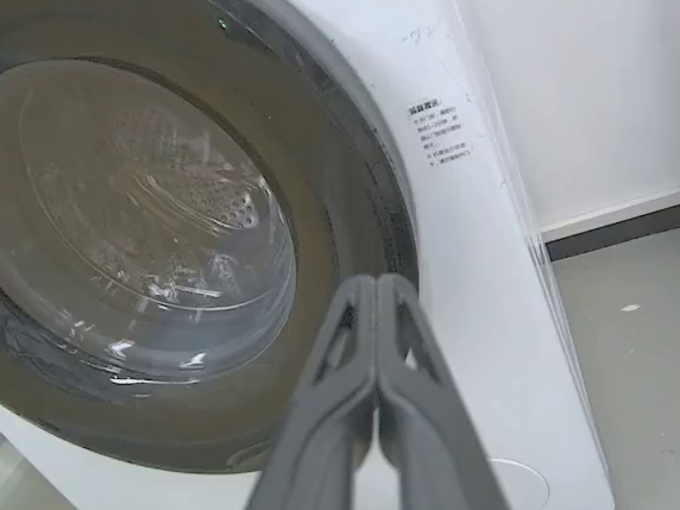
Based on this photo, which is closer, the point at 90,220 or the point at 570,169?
the point at 90,220

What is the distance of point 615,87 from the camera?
84.3cm

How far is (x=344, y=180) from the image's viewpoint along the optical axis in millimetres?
378

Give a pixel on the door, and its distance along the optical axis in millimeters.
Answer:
[118, 206], 534 millimeters

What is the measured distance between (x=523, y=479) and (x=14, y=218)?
1.776 ft

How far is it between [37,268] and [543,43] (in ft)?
2.333

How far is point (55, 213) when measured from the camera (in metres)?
0.541

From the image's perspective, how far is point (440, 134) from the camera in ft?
1.310

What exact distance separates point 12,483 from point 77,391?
867 millimetres

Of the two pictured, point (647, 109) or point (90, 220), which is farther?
point (647, 109)

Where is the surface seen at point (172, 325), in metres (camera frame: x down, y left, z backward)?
(0.070, 0.166, -0.591)

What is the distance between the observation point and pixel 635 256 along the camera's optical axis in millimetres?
931

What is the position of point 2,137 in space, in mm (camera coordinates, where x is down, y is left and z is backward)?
(-95, 271, -480)

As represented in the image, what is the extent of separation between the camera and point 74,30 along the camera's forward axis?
38.1 centimetres

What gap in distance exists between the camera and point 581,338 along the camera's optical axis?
83.4 centimetres

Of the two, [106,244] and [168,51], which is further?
[106,244]

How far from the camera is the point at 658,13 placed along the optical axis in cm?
78.3

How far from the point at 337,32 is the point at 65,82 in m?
0.215
